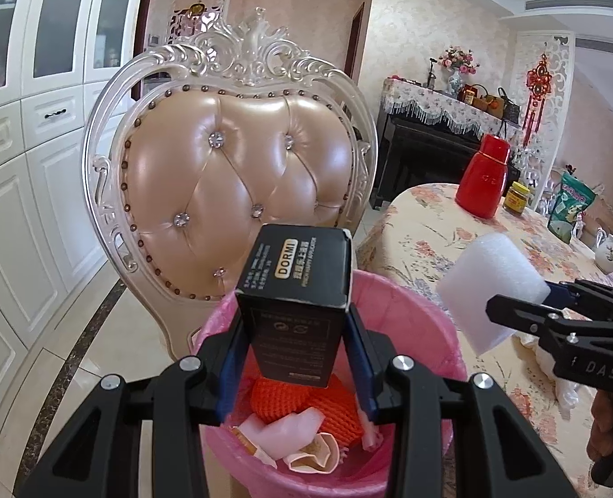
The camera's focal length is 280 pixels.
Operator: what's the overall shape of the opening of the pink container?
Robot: round, like a circle
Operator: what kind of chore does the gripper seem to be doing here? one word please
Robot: tidying
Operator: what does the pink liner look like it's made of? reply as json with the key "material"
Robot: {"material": "plastic"}
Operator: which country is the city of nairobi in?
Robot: nairobi is in kenya.
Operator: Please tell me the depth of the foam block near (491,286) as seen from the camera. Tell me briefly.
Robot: Approximately 152 mm.
